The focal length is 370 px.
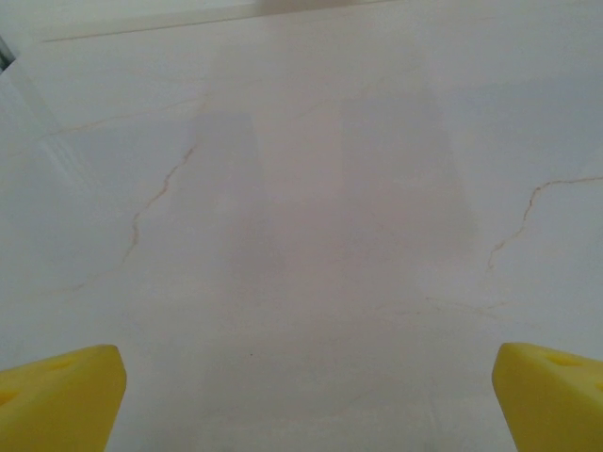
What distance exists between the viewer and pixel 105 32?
16.23 inches

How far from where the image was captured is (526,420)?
0.081 m

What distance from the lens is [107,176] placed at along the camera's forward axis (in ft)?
0.787

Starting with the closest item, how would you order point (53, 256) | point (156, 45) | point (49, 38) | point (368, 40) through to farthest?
point (53, 256) < point (368, 40) < point (156, 45) < point (49, 38)

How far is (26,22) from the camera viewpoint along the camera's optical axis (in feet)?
1.306

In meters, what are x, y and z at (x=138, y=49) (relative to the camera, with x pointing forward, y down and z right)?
(0.368, -0.176, -0.164)

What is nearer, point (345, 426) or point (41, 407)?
point (41, 407)

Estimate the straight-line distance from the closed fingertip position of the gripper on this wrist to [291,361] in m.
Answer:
0.061

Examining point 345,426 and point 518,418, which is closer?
point 518,418

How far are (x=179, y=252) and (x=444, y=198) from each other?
145 mm

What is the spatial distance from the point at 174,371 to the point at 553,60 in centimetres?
33.7

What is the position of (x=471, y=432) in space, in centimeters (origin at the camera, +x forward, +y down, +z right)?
(12.8, 7.2, 5.9)

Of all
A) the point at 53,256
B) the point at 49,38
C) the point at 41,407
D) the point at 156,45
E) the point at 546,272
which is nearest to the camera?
the point at 41,407

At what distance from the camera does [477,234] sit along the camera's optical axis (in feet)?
0.602

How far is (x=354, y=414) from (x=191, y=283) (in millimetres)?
95

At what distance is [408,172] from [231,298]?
0.123 meters

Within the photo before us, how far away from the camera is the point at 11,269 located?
7.69 inches

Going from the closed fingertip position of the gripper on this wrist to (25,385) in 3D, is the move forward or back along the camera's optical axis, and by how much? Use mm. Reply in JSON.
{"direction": "back", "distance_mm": 22}

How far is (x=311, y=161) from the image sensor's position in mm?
231

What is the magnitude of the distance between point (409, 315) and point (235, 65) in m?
0.267

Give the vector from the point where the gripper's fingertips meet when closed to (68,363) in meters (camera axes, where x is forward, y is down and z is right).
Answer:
(-0.013, -0.004, -0.053)

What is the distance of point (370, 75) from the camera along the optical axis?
0.294m

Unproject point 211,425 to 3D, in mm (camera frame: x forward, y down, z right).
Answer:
(137, 75, -34)

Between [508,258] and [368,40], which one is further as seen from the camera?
[368,40]

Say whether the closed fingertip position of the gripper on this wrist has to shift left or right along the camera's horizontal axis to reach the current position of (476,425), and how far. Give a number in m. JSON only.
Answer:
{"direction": "right", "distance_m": 0.060}

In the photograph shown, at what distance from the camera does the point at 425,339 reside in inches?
5.96

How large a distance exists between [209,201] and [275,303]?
0.081 metres
